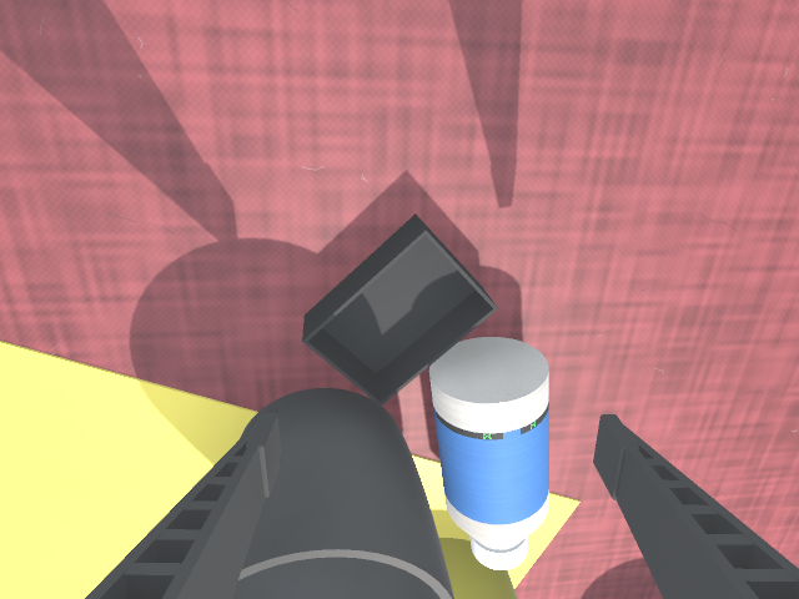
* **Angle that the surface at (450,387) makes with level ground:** 90 degrees
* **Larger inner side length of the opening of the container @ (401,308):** 64 mm
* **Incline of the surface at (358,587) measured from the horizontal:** 87 degrees
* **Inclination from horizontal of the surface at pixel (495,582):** 90 degrees
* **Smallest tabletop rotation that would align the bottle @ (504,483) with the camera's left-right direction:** 82 degrees
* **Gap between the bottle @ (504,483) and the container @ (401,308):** 3 mm
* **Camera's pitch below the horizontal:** 64 degrees
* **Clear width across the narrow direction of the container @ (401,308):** 45 mm
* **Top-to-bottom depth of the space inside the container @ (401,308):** 23 mm
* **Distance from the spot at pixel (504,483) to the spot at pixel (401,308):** 88 mm
